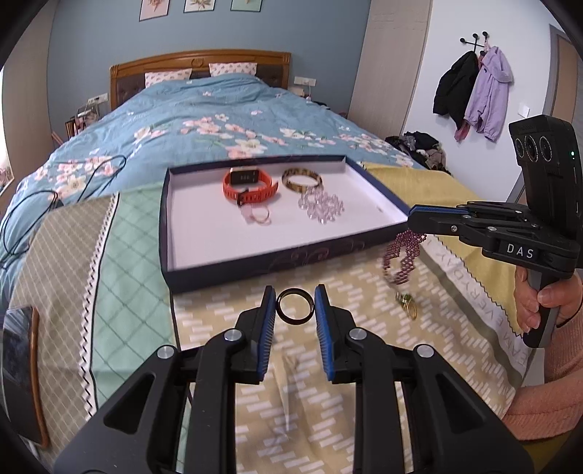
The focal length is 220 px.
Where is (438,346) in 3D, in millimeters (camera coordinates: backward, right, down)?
(-160, 136, 105)

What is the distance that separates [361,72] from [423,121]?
3.567 feet

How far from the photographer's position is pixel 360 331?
0.079 m

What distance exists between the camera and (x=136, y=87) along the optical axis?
1.315 metres

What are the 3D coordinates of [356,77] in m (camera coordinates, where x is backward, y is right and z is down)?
(-2.106, 0.747, -1.873)

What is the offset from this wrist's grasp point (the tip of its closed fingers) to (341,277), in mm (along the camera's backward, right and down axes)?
(-82, 46, 6)

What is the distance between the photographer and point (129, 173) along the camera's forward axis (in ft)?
1.294

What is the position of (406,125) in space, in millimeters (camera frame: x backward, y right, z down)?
(-1718, 1049, -1017)

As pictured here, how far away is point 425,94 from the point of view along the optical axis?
1413mm

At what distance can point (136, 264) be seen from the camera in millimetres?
180

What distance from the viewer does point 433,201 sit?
1.218 ft

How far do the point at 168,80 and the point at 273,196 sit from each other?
191.7 centimetres

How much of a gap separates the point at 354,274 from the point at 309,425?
0.487 feet

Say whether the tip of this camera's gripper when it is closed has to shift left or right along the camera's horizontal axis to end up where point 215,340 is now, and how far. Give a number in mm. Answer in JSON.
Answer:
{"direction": "left", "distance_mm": 29}

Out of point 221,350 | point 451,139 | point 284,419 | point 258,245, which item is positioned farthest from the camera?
point 451,139

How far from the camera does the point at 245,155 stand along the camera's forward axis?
1.701ft

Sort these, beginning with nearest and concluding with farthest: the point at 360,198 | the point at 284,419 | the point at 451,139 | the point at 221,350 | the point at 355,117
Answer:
the point at 221,350 → the point at 284,419 → the point at 360,198 → the point at 451,139 → the point at 355,117

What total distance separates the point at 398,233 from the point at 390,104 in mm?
2179

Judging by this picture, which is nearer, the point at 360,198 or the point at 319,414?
the point at 319,414

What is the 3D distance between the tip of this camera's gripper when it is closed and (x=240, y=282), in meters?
0.077

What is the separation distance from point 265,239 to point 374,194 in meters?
0.197

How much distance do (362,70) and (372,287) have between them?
2.734 m

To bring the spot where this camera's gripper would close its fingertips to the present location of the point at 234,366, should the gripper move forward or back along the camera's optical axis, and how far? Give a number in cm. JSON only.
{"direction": "back", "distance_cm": 6.4}

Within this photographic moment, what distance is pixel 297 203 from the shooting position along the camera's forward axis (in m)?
0.291

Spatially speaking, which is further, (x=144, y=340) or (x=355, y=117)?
(x=355, y=117)

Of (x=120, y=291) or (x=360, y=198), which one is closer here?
(x=120, y=291)

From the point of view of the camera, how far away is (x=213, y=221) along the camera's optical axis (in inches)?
9.57
